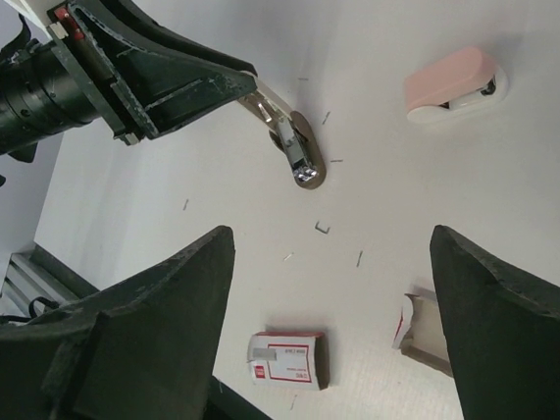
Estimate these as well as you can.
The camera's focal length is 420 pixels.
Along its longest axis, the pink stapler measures 6.1 cm.
